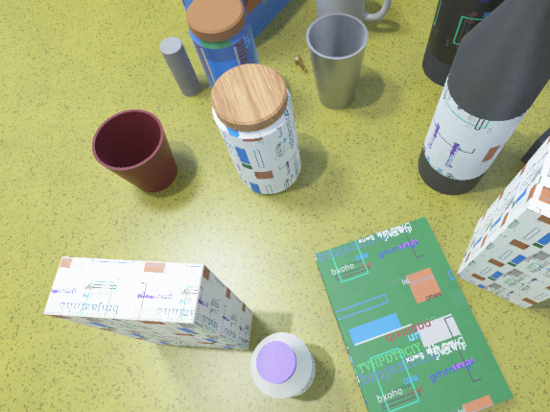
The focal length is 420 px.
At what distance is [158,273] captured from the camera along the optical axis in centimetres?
28.7

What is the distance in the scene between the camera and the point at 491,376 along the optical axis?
38.4 cm

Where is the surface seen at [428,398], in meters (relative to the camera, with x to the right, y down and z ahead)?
(0.143, 0.178, 0.385)

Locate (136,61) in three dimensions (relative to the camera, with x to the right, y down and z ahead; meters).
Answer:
(-0.196, -0.207, 0.620)

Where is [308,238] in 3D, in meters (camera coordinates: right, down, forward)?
(0.039, 0.037, 0.479)

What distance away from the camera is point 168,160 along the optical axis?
1.621 ft

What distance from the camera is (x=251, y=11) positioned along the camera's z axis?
0.571 meters

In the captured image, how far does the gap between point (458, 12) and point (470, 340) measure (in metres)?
0.343

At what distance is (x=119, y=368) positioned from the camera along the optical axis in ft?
1.481

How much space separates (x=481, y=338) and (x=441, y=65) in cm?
32.7

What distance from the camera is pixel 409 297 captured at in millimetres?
423

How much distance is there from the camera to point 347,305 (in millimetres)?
428

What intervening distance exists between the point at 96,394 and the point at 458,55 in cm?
46.4

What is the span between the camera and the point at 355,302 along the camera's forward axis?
0.429m

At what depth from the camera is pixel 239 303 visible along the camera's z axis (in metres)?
0.392
